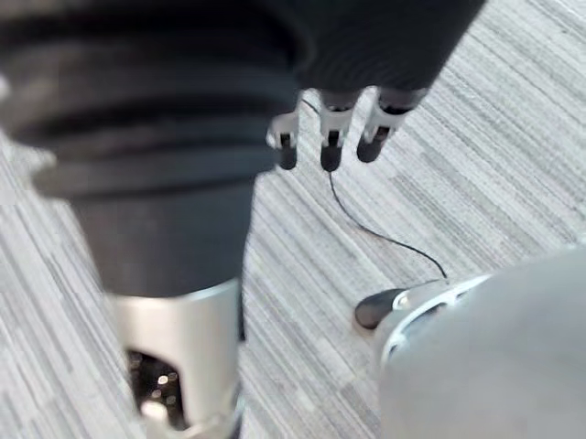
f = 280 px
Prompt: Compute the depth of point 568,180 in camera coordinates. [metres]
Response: I'd say 0.471 m.

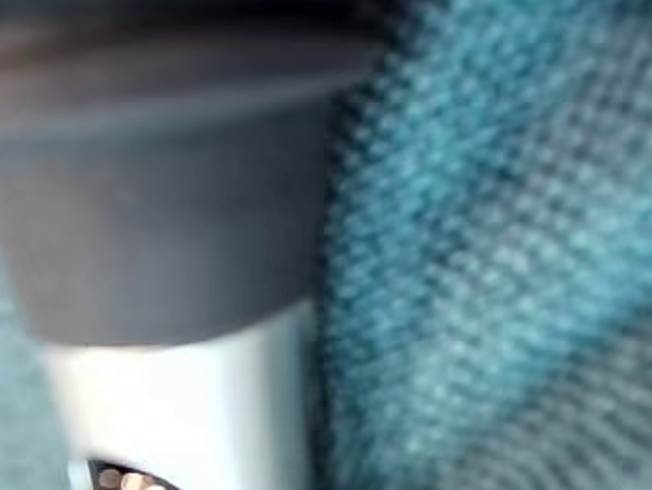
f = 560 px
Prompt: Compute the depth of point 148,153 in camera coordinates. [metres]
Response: I'd say 0.066 m.

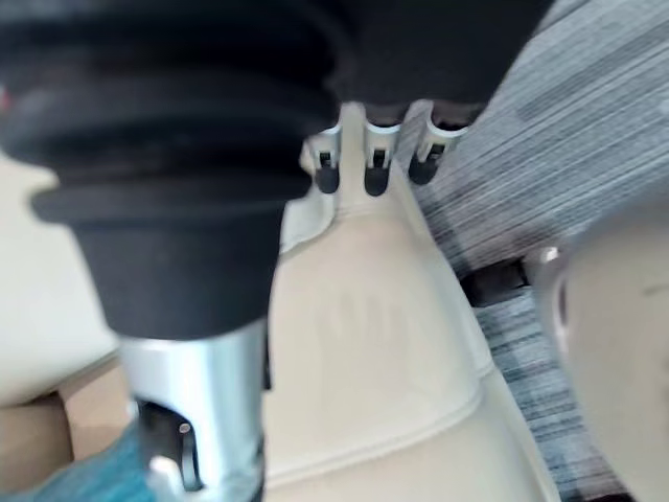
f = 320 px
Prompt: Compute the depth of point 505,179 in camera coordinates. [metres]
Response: I'd say 0.520 m.

